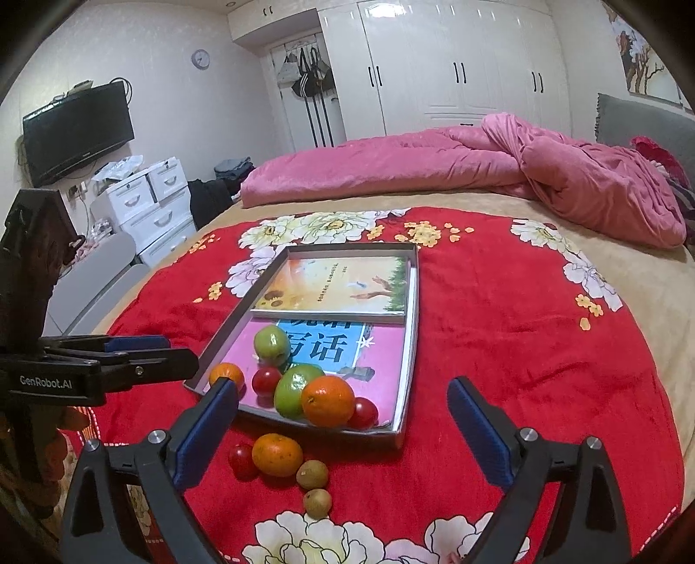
| estimated 3D distance, the brownish fruits located at 312,473 to point 509,297 | 0.29 m |
| the brownish fruits located at 312,473 observed depth | 0.17 m |
| range point 353,76 to point 345,410 | 2.81 m |
| range offset point 202,217 behind point 286,235 | 0.93 m |
